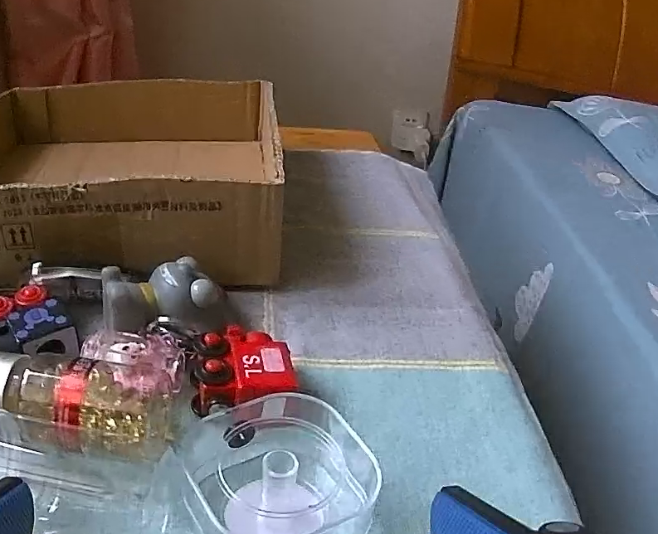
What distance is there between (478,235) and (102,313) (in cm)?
84.1

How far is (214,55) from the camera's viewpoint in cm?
133.3

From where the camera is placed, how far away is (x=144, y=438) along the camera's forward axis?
0.263m

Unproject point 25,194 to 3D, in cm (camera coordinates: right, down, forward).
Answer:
(-17.5, -4.7, 33.1)

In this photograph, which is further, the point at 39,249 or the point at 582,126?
the point at 582,126

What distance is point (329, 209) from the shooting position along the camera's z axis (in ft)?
1.657

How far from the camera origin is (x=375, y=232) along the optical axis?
1.578 feet

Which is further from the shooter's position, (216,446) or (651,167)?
(651,167)

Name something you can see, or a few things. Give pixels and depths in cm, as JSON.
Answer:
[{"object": "open cardboard box", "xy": [106, 207], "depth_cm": 34.4}]

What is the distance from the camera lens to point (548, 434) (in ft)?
2.487

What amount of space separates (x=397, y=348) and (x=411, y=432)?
0.067 meters

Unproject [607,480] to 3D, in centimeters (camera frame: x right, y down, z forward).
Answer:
(31.8, 22.3, 60.9)

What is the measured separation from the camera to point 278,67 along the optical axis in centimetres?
136.6

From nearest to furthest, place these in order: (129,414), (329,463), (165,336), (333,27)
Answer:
(129,414) < (329,463) < (165,336) < (333,27)

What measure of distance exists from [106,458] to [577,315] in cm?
62.9

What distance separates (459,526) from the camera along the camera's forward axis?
117mm

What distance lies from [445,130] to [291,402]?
1.178 meters

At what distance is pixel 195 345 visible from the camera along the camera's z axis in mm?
307
